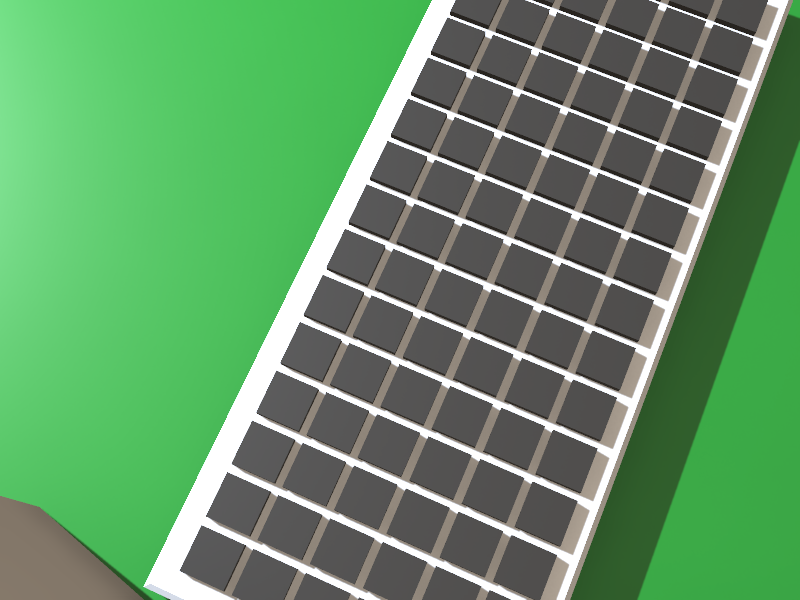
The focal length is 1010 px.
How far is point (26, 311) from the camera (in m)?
0.373
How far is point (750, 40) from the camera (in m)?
0.386
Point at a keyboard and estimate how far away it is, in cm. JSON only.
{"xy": [479, 308], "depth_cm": 35.8}
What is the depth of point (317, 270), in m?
0.362
